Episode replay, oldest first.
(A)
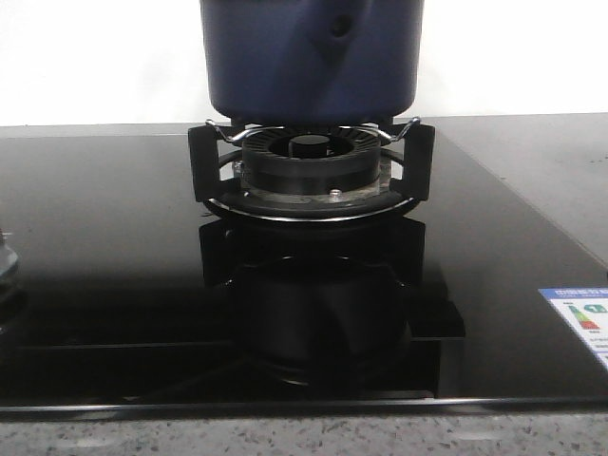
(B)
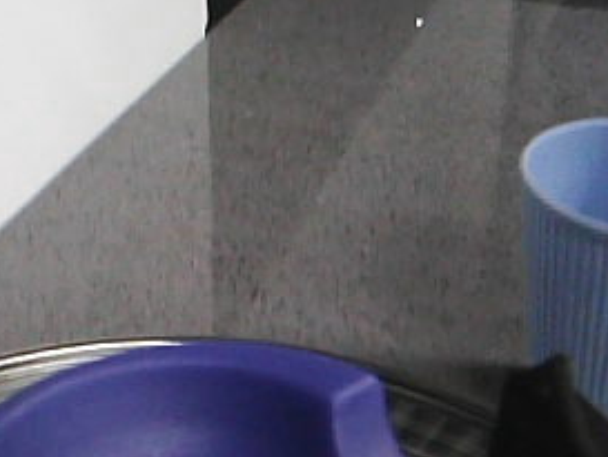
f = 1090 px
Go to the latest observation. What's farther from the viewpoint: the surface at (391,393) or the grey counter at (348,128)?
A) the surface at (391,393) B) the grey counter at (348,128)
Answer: B) the grey counter at (348,128)
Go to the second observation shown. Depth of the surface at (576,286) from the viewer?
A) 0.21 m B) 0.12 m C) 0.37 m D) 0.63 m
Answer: C) 0.37 m
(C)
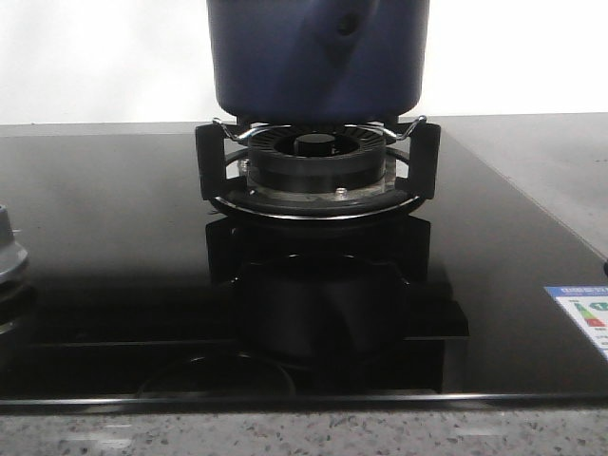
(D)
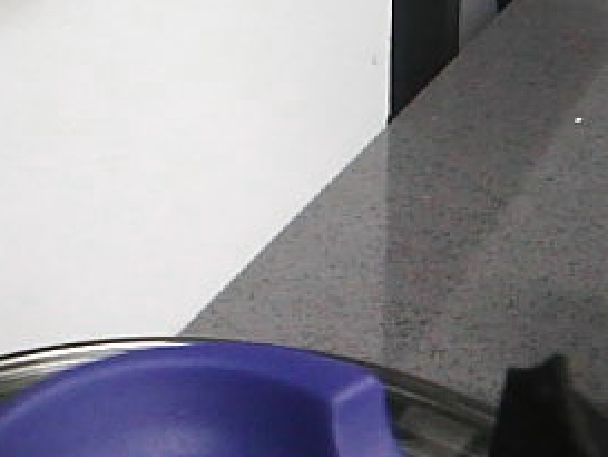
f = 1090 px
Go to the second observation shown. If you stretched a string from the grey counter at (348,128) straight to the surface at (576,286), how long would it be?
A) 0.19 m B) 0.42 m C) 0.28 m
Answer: C) 0.28 m
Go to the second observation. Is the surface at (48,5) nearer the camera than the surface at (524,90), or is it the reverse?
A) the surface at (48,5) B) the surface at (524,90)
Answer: A) the surface at (48,5)
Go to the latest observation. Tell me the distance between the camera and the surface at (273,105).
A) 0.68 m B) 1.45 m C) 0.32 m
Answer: A) 0.68 m
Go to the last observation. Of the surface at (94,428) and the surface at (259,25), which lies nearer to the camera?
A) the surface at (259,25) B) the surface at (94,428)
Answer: B) the surface at (94,428)
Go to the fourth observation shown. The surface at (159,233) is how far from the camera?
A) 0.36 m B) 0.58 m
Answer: B) 0.58 m
